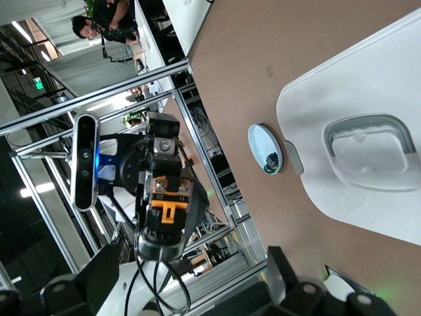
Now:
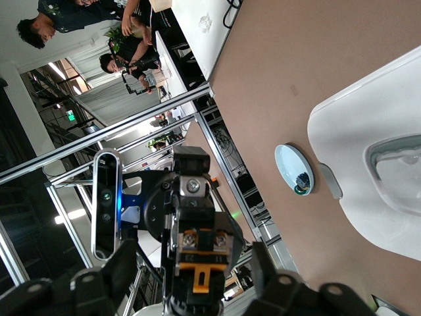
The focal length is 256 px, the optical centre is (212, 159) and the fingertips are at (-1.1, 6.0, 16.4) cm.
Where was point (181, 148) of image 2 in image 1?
[156, 114]
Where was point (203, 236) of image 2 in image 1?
[170, 181]
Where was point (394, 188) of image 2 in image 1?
[345, 164]
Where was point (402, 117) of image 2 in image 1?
[355, 99]
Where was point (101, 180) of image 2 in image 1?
[80, 140]
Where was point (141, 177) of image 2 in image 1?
[118, 139]
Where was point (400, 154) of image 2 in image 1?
[352, 133]
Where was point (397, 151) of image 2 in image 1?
[349, 130]
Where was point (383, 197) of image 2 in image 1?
[336, 172]
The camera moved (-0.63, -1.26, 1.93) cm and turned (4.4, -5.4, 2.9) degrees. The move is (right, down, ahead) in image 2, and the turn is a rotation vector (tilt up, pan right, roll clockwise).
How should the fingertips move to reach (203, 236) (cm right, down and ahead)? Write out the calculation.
Same point in image 1: (170, 181)
Lens distortion: small
Corrected for the turn = (170, 181) rotated by (-4.4, 5.4, -2.9) degrees = (196, 202)
Disparity in y = 202 - 236 = -34 px
Pixels from centre = 202 - 159 = 43 px
Depth = (focal length * move down - pixels from centre * move ahead) / disparity = (256 * (-1.26) - 43 * 1.93) / (-34) = (-322.56 - 82.99) / (-34) = -405.55 / (-34) = 11.9 cm
Right of the camera = (x - centre x) * depth / focal length = (203 - 212) * 11.9 / 256 = -0.4 cm
Down from the camera = (y - centre y) * depth / focal length = (236 - 159) * 11.9 / 256 = 3.6 cm
Offset = (right, down, depth) - fingertips = (-0.4, 3.6, 11.9) - (-1.1, 6.0, 16.4) = (0.7, -2.4, -4.5) cm
Between the fingers? no
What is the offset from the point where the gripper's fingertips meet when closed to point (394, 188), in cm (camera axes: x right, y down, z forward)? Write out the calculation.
Same point in image 1: (345, 164)
Lens distortion: small
Corrected for the turn = (345, 164) rotated by (-4.4, 5.4, -2.9) degrees = (378, 177)
Disparity in x = 378 - 394 = -16 px
Pixels from centre = 378 - 212 = 166 px
Depth = (focal length * move right - pixels from centre * move ahead) / disparity = (256 * (-0.63) - 166 * 1.93) / (-16) = (-161.28 - 320.38) / (-16) = -481.66 / (-16) = 30.1 cm
Right of the camera ~ 21.8 cm
Down from the camera ~ 3.5 cm
Offset = (right, down, depth) - fingertips = (21.8, 3.5, 30.1) - (-1.1, 6.0, 16.4) = (22.9, -2.5, 13.7) cm
Between the fingers? no
